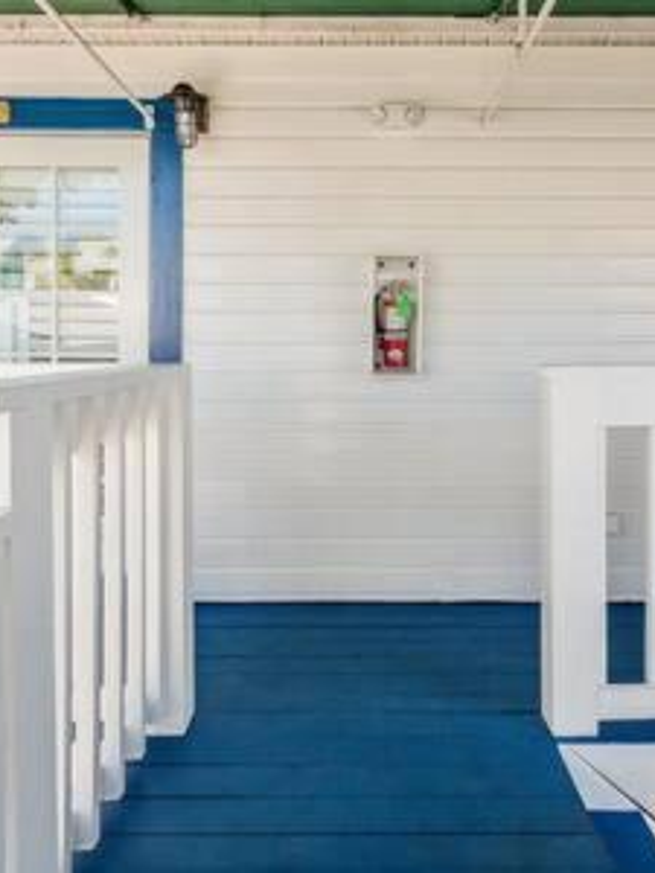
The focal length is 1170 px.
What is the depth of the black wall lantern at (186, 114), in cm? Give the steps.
Endpoints: (180, 81), (194, 146)
True size ≈ 29.4 cm
Apparent size = √((194 - 180)² + (146 - 81)²) = 66 px
Distance from the camera = focal length × true size / apparent size = 1170 × 29.4 / 66 = 521.2 cm
